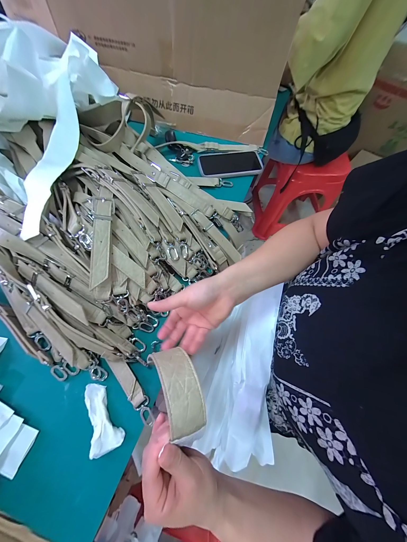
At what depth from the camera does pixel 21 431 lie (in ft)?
0.942

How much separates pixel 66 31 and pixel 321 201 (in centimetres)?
145.6

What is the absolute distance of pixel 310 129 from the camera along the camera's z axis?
773 mm

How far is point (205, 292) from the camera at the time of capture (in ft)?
0.876

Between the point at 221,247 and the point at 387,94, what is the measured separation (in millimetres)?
1163

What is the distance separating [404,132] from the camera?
948mm

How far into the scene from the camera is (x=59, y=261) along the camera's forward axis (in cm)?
31.5

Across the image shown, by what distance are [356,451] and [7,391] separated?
0.476 m

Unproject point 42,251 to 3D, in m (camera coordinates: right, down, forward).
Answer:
(-0.270, -0.033, 0.318)

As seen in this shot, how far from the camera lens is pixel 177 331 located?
1.021 ft

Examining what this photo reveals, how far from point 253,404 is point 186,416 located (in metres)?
0.245

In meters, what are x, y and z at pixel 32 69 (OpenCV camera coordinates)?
(-0.339, -0.399, 0.377)

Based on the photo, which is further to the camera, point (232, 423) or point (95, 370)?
point (232, 423)

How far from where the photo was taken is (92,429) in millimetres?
296

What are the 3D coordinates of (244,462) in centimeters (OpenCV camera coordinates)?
(8.9, 42.1, 41.7)

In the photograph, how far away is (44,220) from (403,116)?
1.490 meters

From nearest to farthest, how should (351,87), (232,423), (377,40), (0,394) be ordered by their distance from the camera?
(0,394) < (232,423) < (377,40) < (351,87)

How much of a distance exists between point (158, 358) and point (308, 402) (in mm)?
178

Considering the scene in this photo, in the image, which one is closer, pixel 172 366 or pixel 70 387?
pixel 172 366

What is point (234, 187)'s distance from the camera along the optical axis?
504 millimetres

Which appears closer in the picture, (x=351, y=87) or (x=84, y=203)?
(x=84, y=203)

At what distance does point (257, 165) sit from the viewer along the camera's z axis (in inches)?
21.59

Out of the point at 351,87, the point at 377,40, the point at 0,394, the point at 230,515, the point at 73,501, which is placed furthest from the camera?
the point at 351,87
